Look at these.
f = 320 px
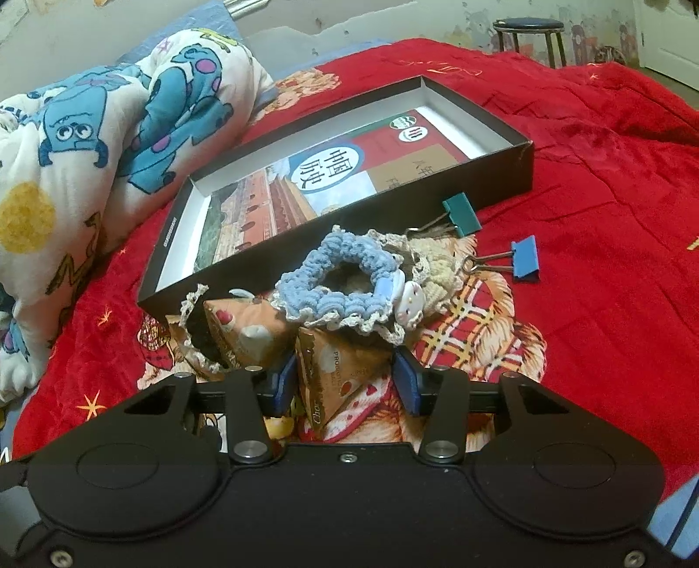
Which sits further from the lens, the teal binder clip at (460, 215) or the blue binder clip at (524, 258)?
The teal binder clip
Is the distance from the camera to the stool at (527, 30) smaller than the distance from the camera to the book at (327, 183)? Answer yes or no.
No
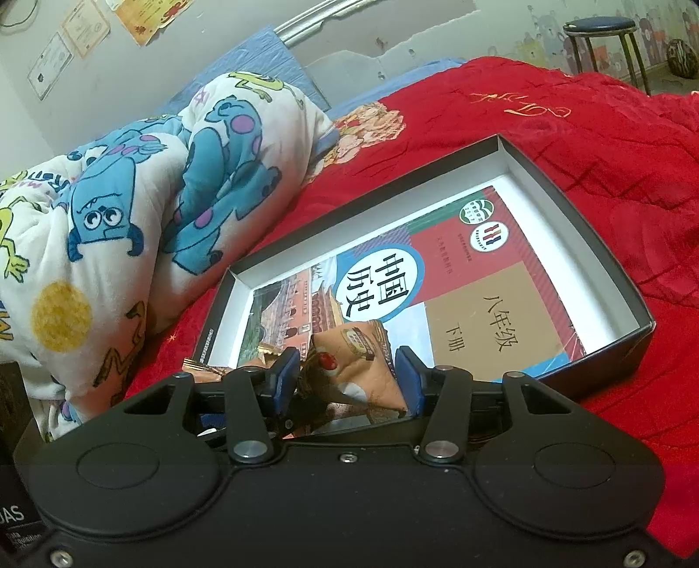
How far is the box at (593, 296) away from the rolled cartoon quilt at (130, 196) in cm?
Approx. 50.0 cm
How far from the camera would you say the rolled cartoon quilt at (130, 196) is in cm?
Approx. 36.3 cm
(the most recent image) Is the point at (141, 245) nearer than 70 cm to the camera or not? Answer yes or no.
Yes
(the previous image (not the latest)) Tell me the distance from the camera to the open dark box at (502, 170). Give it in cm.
Approx. 19.3 cm
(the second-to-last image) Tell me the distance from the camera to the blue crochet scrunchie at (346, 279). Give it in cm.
Approx. 15.9 cm
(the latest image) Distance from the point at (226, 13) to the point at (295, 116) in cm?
Approx. 82.9 cm
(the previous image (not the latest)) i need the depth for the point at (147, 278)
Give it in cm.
Approx. 25.0 cm
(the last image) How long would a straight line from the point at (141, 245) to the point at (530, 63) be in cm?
Approx. 146.1 cm
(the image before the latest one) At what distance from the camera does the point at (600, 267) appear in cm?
Approx. 14.3 cm
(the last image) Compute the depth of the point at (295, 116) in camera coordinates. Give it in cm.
Approx. 50.0 cm
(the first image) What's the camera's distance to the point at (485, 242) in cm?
Approx. 19.1 cm
